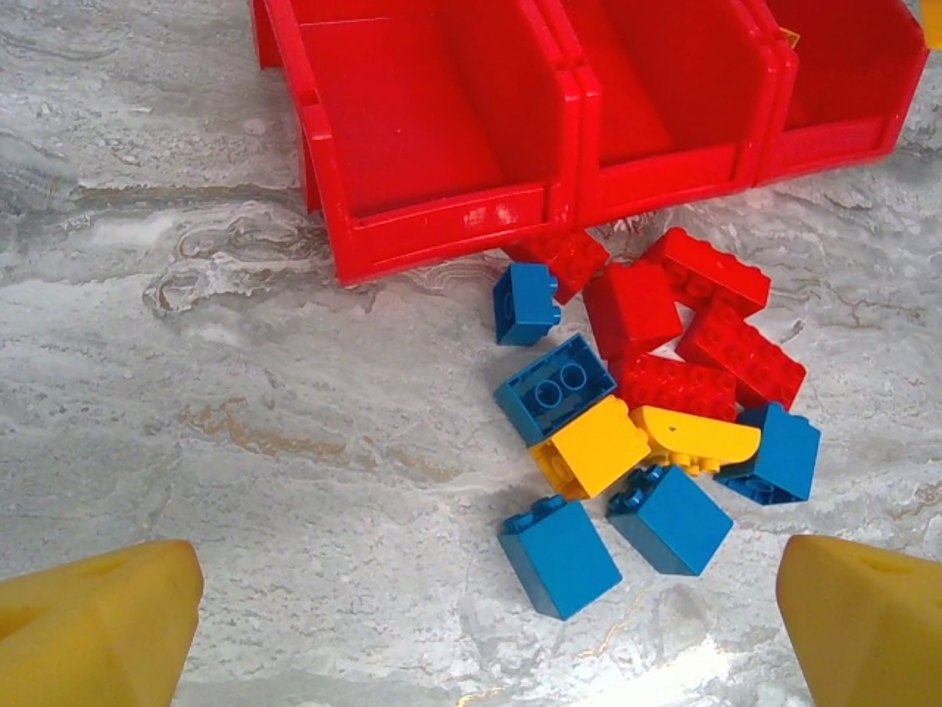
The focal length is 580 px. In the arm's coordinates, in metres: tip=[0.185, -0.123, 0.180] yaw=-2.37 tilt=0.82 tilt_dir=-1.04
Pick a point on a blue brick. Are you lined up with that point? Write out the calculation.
Blue brick: at (540, 398)
Spot straight below the gripper: (387, 566)
Error right in the image ≈ 0.068 m
Error up in the image ≈ 0.075 m
Image right, in the arm's axes = (cos(yaw), sin(yaw)) = (cos(-2.37), sin(-2.37)) = (-0.717, -0.697)
Image up, in the arm's axes = (-sin(yaw), cos(yaw)) = (0.697, -0.717)
Move = error right · image right + error up · image up = 0.068 · (-0.717, -0.697) + 0.075 · (0.697, -0.717) = (0.004, -0.101) m
New position = tip + move = (0.185, -0.123) + (0.004, -0.101) = (0.189, -0.224) m
Length of the move = √(0.004² + (-0.101)²) = 0.101 m
Lined up (within 0.02 m)? 0.101 ≥ 0.02, so no
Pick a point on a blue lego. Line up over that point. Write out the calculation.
Blue lego: at (554, 548)
Spot straight below the gripper: (387, 566)
Error right in the image ≈ 0.065 m
Error up in the image ≈ 0.007 m
Image right, in the arm's axes = (cos(yaw), sin(yaw)) = (cos(-2.37), sin(-2.37)) = (-0.717, -0.697)
Image up, in the arm's axes = (-sin(yaw), cos(yaw)) = (0.697, -0.717)
Move = error right · image right + error up · image up = 0.065 · (-0.717, -0.697) + 0.007 · (0.697, -0.717) = (-0.042, -0.050) m
New position = tip + move = (0.185, -0.123) + (-0.042, -0.050) = (0.143, -0.173) m
Length of the move = √((-0.042)² + (-0.050)²) = 0.065 m
Lined up to begin with (within 0.02 m)? 0.065 ≥ 0.02, so no
